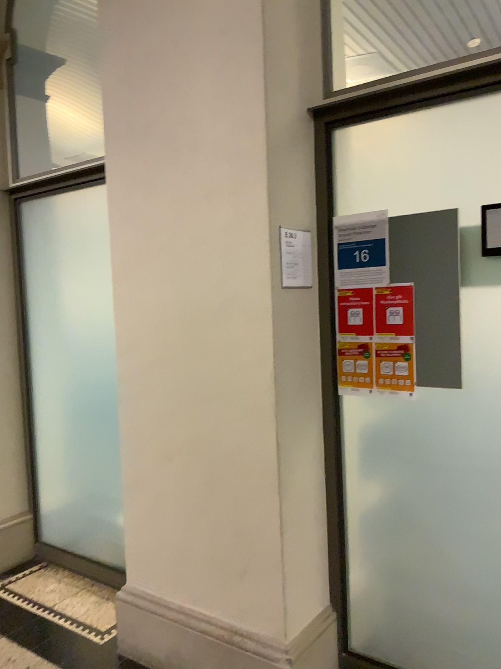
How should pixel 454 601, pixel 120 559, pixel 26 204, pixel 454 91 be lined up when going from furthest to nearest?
pixel 26 204
pixel 120 559
pixel 454 601
pixel 454 91

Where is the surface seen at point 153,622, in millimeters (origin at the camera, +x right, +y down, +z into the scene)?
(-395, 1218, 2301)

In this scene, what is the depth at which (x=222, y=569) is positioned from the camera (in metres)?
2.10

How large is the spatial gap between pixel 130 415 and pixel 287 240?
1004 mm

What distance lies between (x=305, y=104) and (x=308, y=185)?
0.29 metres

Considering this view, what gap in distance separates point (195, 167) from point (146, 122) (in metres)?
0.33

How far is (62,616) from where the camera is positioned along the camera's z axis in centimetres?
262

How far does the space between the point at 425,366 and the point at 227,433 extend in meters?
0.75

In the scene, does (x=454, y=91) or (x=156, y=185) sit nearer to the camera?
(x=454, y=91)

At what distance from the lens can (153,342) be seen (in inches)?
87.9

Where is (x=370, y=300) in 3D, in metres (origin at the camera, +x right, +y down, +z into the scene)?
(0.44, -0.10, 2.03)

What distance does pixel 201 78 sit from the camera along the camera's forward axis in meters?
2.02

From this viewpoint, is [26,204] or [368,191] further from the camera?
[26,204]

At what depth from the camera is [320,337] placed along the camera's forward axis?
2.14 meters

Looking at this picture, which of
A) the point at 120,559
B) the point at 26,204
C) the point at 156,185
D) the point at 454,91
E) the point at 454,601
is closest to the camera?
the point at 454,91

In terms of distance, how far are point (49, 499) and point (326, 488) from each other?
2002 millimetres

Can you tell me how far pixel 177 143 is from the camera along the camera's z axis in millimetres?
2100

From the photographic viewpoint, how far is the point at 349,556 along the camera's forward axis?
2168 mm

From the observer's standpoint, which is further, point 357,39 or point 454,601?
point 357,39

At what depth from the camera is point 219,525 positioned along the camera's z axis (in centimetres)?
210

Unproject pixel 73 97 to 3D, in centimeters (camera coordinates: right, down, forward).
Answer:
(-109, -143, 344)

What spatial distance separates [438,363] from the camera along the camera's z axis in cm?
190

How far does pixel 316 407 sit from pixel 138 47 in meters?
1.56
